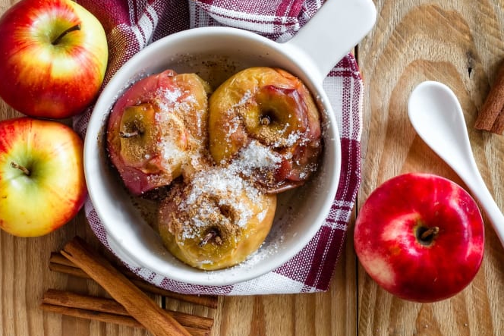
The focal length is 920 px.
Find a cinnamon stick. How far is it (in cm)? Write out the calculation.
Location: (116, 309)
Endpoints: (43, 295), (210, 328)
Apparent size = √((210 − 43)² + (328 − 295)²) = 170 px
Real size ≈ 10.0 cm
Depth = focal length × real size ÷ apparent size = 920 × 10.0 ÷ 170 = 54.1 cm
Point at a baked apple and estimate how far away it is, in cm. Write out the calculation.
Location: (266, 124)
Endpoints: (228, 79), (309, 174)
Apparent size = √((309 − 228)² + (174 − 79)²) = 125 px
Real size ≈ 6.5 cm
Depth = focal length × real size ÷ apparent size = 920 × 6.5 ÷ 125 = 47.8 cm
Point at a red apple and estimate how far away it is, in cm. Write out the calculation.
Location: (420, 237)
Endpoints: (366, 202), (475, 273)
Apparent size = √((475 − 366)² + (273 − 202)²) = 130 px
Real size ≈ 7.3 cm
Depth = focal length × real size ÷ apparent size = 920 × 7.3 ÷ 130 = 51.7 cm
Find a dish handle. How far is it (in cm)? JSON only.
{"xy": [335, 29], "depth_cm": 48.6}
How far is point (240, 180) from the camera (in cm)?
48.5
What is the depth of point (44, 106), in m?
0.509
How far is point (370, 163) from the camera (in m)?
0.547
